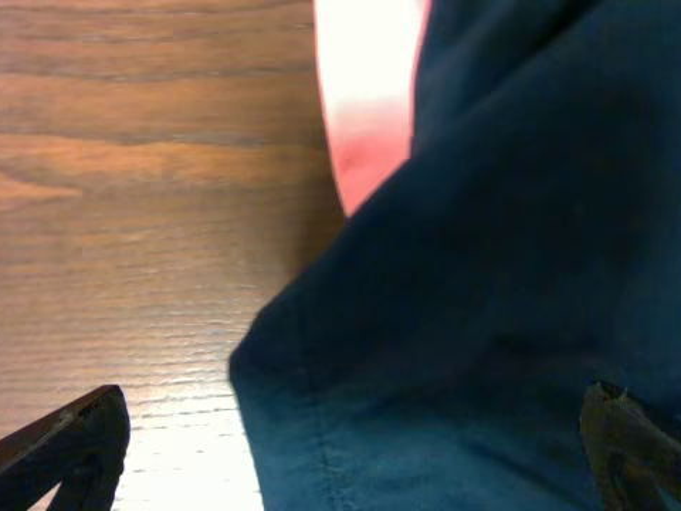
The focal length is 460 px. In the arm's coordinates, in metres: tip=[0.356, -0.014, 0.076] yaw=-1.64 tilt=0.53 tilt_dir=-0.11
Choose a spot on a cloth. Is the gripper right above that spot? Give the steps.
Cloth: pixel (573, 250)
Spot straight below the gripper: (345, 363)
Error right in the image ≈ 0.072 m
Error up in the image ≈ 0.042 m
Image right, in the arm's axes = (cos(yaw), sin(yaw)) = (cos(-1.64), sin(-1.64)) = (-0.069, -0.998)
Image up, in the arm's axes = (-sin(yaw), cos(yaw)) = (0.998, -0.069)
Move = error right × image right + error up × image up = 0.072 × (-0.069, -0.998) + 0.042 × (0.998, -0.069) = (0.037, -0.075) m
New position = tip + move = (0.356, -0.014) + (0.037, -0.075) = (0.393, -0.089) m
Distance to move = √(0.037² + (-0.075)²) = 0.084 m
Lined up (within 0.02 m)? 0.084 ≥ 0.02, so no
